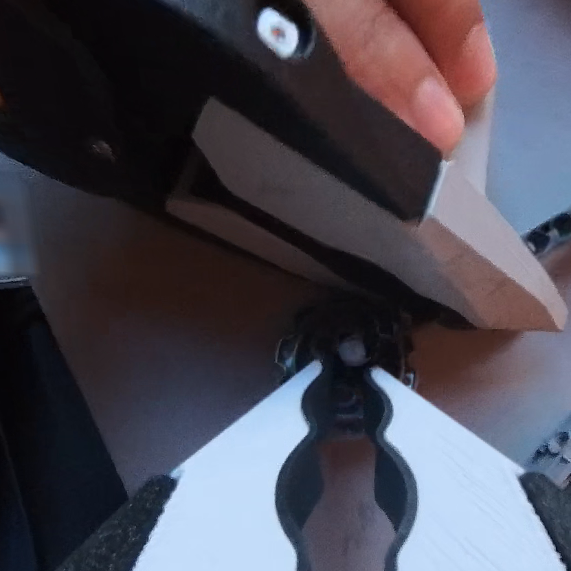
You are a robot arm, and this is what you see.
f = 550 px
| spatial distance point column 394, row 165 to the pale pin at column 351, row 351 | 5.8 cm |
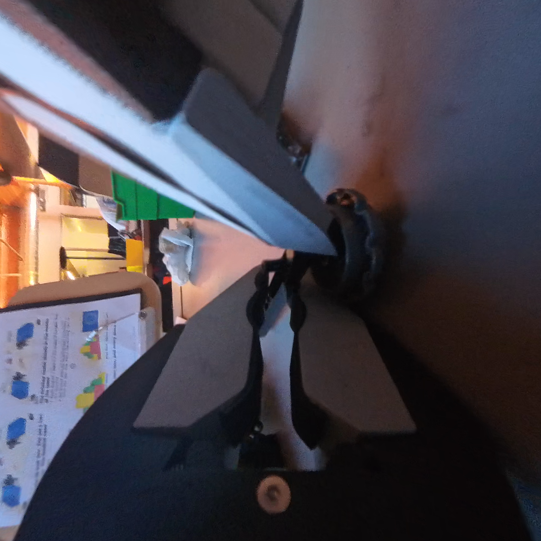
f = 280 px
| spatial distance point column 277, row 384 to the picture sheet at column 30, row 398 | 41.7 cm |
